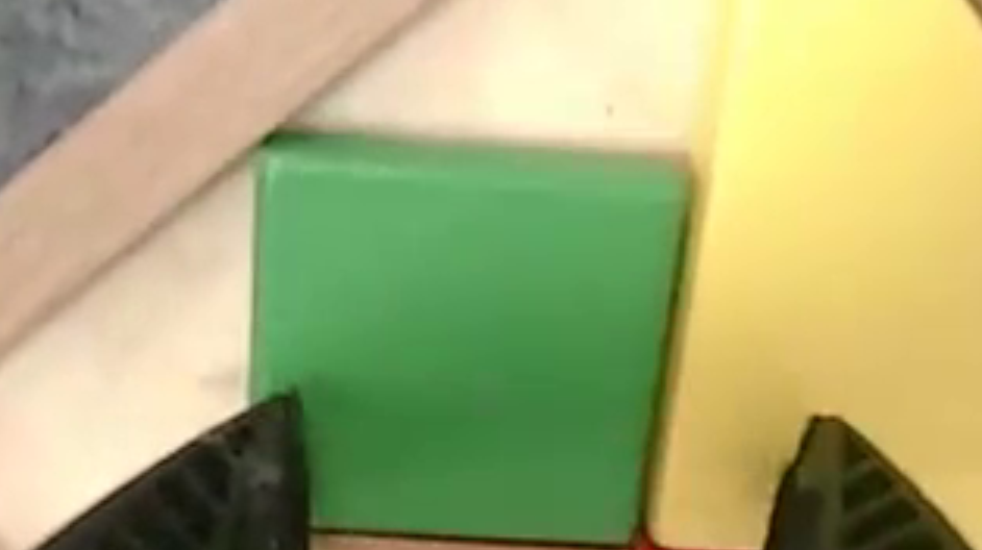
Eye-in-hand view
The real-world distance between the square wooden tray at (345, 4) and the green square at (473, 339) is approximately 3 centimeters.
The width across the green square works out to 4 centimeters.
The depth of the square wooden tray is 12 centimeters.
The image puts the big yellow triangle at a depth of 13 centimeters.
The depth of the green square is 13 centimeters.
